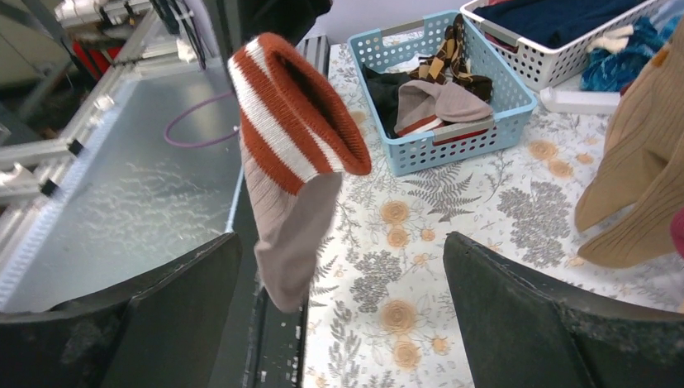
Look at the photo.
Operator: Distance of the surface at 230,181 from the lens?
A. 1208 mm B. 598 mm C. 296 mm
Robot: B
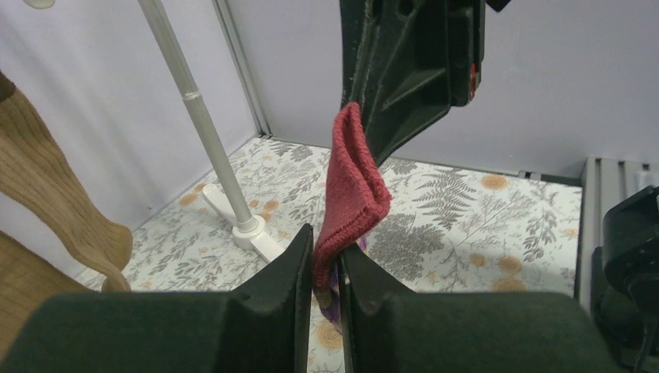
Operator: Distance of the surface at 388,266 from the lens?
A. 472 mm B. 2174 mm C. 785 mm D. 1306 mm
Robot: A
